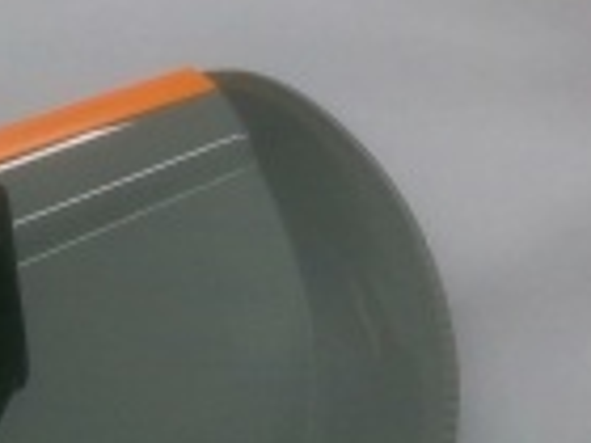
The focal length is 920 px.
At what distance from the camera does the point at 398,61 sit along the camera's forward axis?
26.4 cm

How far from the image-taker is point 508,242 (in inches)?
8.77

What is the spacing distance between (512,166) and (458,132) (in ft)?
0.058

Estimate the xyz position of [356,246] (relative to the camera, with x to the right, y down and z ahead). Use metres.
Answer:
(0.013, 0.005, 0.191)

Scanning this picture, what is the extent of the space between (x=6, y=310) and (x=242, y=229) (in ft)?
0.421

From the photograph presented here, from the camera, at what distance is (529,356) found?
7.92 inches

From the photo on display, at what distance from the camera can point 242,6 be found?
0.898 feet

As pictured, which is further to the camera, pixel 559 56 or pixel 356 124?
pixel 559 56

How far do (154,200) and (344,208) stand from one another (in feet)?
0.151

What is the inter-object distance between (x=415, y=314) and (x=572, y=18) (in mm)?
156

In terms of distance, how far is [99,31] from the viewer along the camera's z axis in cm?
25.8

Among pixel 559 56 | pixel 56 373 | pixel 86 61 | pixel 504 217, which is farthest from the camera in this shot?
pixel 559 56

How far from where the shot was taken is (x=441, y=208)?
0.747 ft

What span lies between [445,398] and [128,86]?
0.125 meters

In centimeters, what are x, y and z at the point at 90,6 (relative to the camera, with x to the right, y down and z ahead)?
(-5.9, -6.3, 26.6)

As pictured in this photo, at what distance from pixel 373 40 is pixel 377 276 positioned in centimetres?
10.8

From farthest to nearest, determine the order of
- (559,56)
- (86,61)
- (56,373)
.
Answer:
(559,56)
(86,61)
(56,373)

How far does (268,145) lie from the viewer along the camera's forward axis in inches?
8.56

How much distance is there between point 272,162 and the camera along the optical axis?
216 millimetres

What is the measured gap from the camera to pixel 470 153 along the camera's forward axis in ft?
0.793

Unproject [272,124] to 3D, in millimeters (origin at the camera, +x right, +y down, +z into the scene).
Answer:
(-5, -23, 218)

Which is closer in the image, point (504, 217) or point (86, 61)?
point (504, 217)

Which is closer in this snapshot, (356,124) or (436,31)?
(356,124)
